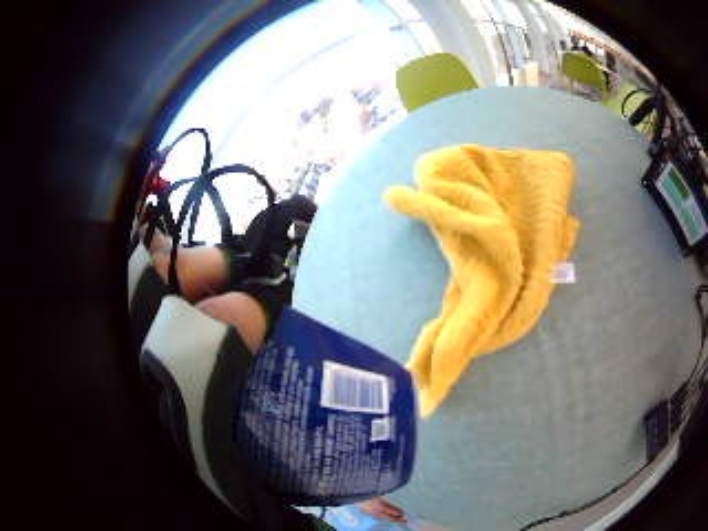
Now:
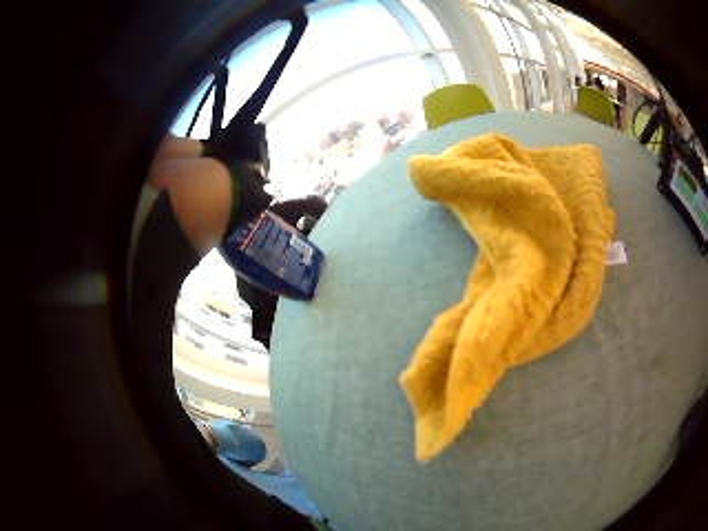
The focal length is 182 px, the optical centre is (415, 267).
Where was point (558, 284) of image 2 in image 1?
[505, 305]
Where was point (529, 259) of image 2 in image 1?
[483, 289]
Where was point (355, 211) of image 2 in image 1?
[343, 218]
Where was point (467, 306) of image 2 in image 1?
[441, 322]
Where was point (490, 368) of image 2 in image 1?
[457, 362]
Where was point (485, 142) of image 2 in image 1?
[455, 160]
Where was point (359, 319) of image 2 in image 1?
[367, 324]
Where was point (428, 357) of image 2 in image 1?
[418, 354]
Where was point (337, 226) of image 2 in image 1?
[330, 240]
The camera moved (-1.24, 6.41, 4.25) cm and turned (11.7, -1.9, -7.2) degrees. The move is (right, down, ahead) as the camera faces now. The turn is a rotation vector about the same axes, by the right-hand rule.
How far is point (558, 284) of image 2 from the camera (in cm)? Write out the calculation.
Same point in image 1: (505, 305)
Lens distortion: too large to triangulate
Depth by eye ≈ 9.1 cm
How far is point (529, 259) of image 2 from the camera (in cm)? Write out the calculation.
Same point in image 1: (483, 289)
Lens distortion: too large to triangulate
Depth by eye ≈ 10.4 cm
